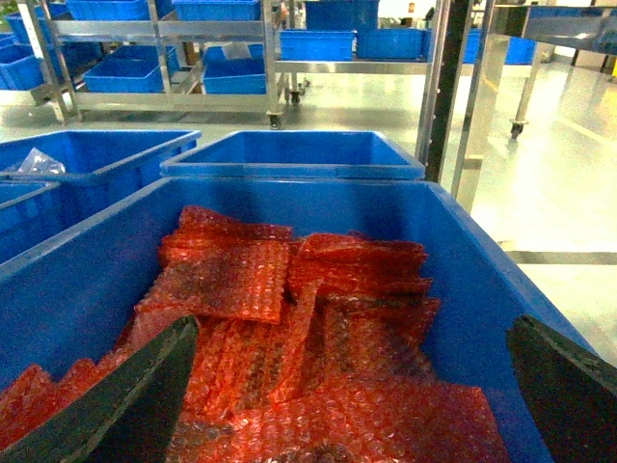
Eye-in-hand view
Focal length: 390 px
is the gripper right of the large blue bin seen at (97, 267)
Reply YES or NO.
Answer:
YES
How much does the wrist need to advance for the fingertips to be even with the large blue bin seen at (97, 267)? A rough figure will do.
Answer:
Approximately 201 mm
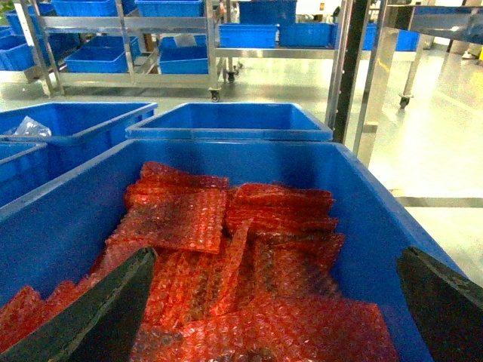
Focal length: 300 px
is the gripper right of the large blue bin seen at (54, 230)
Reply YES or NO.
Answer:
YES
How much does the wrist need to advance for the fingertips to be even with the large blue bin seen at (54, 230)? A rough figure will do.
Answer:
Approximately 160 mm
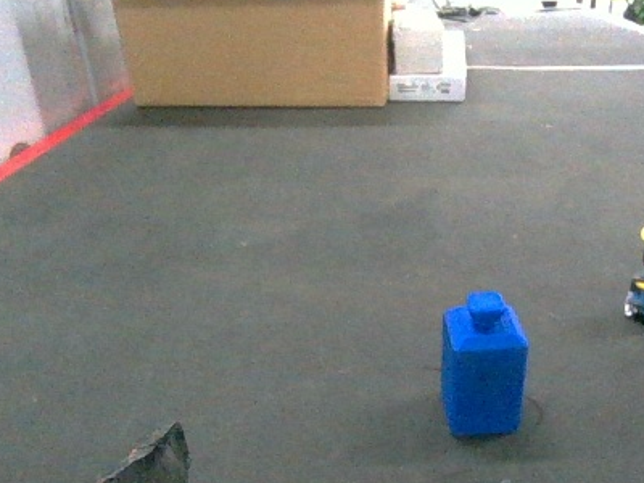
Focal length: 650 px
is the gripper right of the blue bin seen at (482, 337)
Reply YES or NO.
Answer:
NO
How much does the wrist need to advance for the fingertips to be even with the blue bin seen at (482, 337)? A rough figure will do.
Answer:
Approximately 252 mm
